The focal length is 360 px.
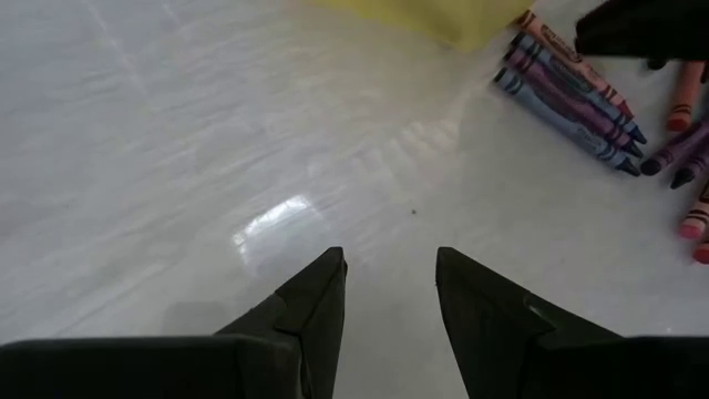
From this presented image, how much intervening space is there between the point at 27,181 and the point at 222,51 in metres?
0.094

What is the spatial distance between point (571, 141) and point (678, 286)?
0.094m

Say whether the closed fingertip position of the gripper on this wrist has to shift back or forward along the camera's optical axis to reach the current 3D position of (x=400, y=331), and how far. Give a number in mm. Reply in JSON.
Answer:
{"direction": "forward", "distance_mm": 43}

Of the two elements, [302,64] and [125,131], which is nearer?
[125,131]

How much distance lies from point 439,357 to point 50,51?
0.211 m

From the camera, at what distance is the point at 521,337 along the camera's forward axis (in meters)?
0.060

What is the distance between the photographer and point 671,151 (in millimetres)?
200

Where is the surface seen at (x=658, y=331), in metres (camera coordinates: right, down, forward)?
(0.151, 0.065, 0.178)

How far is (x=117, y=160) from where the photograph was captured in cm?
14.6

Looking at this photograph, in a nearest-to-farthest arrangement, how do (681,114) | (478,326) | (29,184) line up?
(478,326), (29,184), (681,114)

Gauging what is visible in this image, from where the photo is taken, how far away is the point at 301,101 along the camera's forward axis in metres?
0.168

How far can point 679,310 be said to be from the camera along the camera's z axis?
18.3 centimetres

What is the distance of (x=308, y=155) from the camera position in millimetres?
163

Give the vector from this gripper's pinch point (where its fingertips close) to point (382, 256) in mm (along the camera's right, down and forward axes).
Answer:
(1, 5, 50)

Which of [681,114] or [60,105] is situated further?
[681,114]

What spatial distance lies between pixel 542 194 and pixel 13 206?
23.1 cm

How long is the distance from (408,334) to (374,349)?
16 mm

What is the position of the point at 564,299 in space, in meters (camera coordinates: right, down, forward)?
(0.100, 0.047, 0.172)

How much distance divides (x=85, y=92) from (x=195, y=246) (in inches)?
3.19

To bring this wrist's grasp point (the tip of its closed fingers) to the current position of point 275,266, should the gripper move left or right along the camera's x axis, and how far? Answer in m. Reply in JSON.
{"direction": "left", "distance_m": 0.044}

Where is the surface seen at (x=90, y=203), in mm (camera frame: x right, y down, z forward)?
(-106, 0, 140)

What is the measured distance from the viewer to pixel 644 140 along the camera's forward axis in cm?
19.9

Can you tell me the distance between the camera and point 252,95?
164 mm

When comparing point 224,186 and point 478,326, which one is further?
point 224,186

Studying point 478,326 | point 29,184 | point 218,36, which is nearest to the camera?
point 478,326

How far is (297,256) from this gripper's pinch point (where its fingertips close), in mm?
55

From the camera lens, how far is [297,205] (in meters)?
0.157
